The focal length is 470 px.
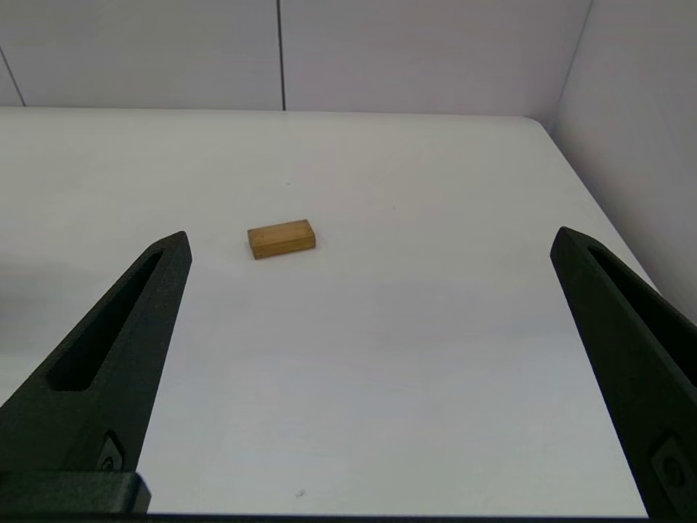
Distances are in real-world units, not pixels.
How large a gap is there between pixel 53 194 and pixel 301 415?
0.399 m

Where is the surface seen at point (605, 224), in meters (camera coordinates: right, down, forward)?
(0.280, -0.040, 0.538)

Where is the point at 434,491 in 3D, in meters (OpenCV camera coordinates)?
(0.054, 0.143, 0.292)

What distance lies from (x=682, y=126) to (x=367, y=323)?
36.6 centimetres

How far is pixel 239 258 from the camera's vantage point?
0.439 meters

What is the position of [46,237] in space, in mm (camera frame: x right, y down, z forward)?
(-308, -26, 437)

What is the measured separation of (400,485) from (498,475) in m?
0.066

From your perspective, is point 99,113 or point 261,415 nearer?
point 261,415

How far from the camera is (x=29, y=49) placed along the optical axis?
595 mm

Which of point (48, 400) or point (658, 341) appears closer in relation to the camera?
point (48, 400)

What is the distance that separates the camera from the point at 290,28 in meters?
0.609

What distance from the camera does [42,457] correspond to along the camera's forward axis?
0.058 metres

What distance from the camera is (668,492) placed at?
81 millimetres

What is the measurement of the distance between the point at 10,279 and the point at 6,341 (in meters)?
0.082

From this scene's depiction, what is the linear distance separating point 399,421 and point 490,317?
0.447 ft

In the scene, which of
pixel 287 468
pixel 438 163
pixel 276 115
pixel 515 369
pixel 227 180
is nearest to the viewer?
pixel 287 468

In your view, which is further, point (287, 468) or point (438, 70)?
point (438, 70)

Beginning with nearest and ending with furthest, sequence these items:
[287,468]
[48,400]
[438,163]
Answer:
[48,400]
[287,468]
[438,163]

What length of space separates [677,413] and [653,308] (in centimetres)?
2.6

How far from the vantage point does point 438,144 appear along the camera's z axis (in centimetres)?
65.0

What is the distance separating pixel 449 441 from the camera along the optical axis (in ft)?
1.053

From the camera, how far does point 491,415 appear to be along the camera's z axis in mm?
340

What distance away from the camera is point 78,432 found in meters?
0.062
